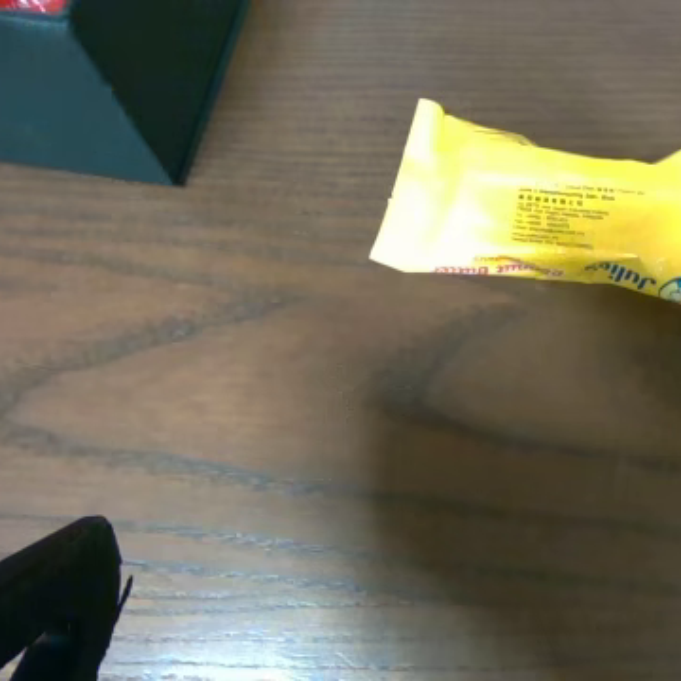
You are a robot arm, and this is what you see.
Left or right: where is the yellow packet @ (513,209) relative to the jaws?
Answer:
right
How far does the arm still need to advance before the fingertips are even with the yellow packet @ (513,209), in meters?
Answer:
0.130
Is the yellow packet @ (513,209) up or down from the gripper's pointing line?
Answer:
up
